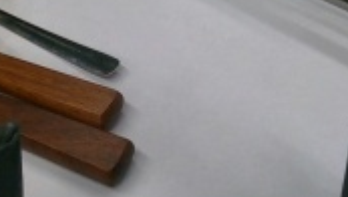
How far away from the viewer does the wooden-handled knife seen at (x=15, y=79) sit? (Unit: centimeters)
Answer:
The wooden-handled knife seen at (x=15, y=79) sits about 15.8 centimeters away.
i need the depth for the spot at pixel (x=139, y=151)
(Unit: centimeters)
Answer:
Estimated at 15.1 centimeters.
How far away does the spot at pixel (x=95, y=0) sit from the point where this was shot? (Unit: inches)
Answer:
The depth is 8.0 inches.
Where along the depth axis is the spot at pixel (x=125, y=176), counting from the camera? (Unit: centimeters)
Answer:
About 14.5 centimeters from the camera.
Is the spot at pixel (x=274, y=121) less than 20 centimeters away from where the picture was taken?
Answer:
Yes.
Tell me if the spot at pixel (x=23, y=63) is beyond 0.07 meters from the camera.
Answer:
Yes.
